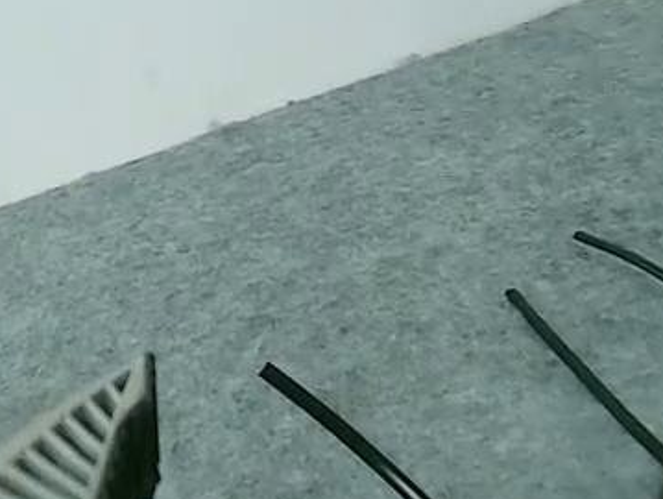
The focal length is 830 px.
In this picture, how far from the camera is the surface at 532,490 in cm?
25.1
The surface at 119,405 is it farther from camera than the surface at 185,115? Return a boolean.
false
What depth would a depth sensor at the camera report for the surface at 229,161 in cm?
43.8
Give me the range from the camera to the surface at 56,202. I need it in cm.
44.3
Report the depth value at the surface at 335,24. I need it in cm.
46.5
